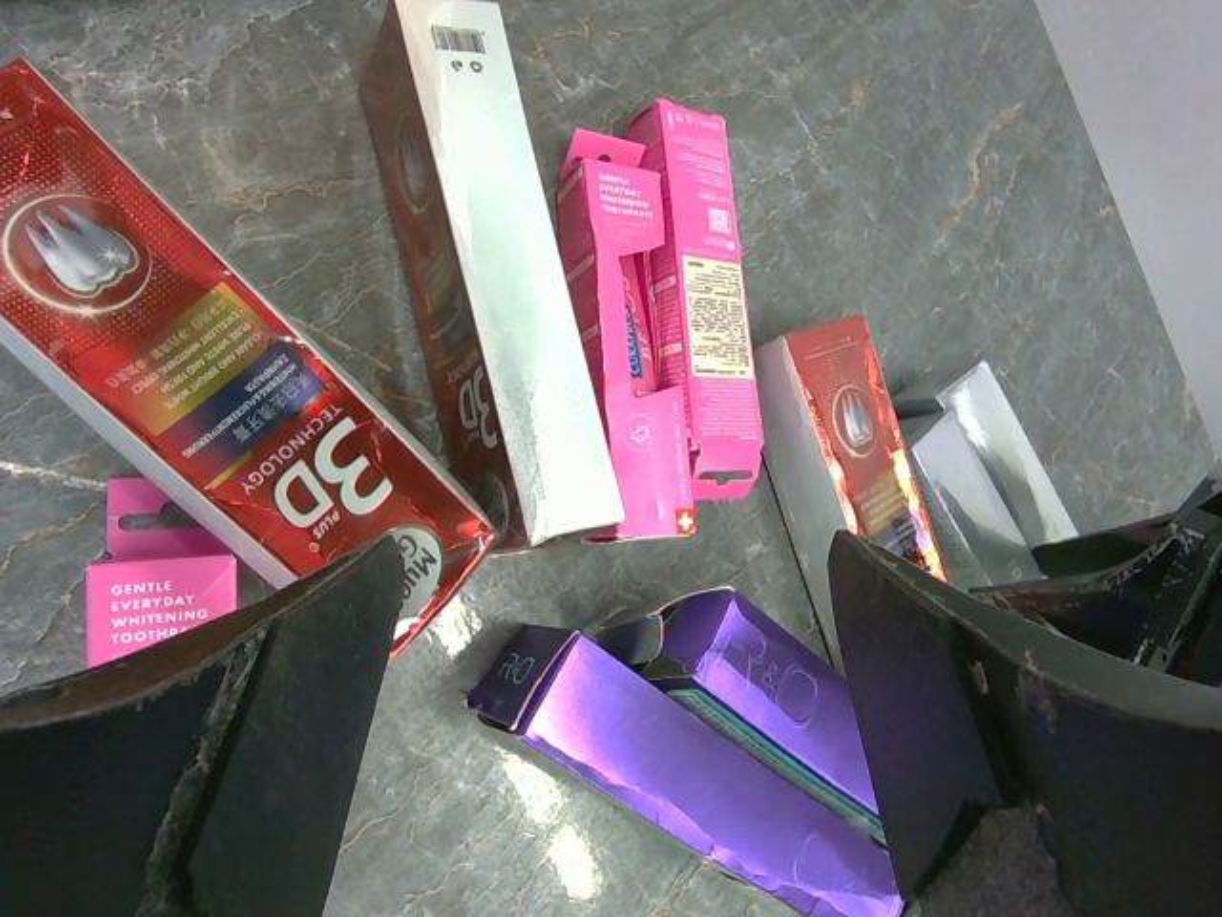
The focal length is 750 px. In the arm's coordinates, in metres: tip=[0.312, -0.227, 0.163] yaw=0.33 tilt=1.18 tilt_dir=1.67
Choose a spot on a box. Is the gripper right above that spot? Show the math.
Box: pixel (440, 85)
Spot straight below the gripper: (449, 590)
Offset right in the picture ~ -0.020 m
Offset up in the picture ~ 0.167 m
Picture right, in the arm's axes = (cos(yaw), sin(yaw)) = (cos(0.33), sin(0.33)) = (0.946, 0.324)
Picture up, in the arm's axes = (-sin(yaw), cos(yaw)) = (-0.324, 0.946)
Move = offset right * picture right + offset up * picture up = -0.020 * (0.946, 0.324) + 0.167 * (-0.324, 0.946) = (-0.073, 0.152) m
Target = tip + move = (0.312, -0.227) + (-0.073, 0.152) = (0.239, -0.075) m
Distance to move = sqrt((-0.073)**2 + 0.152**2) = 0.169 m
Lined up (within 0.02 m)? 0.169 >= 0.02, so no
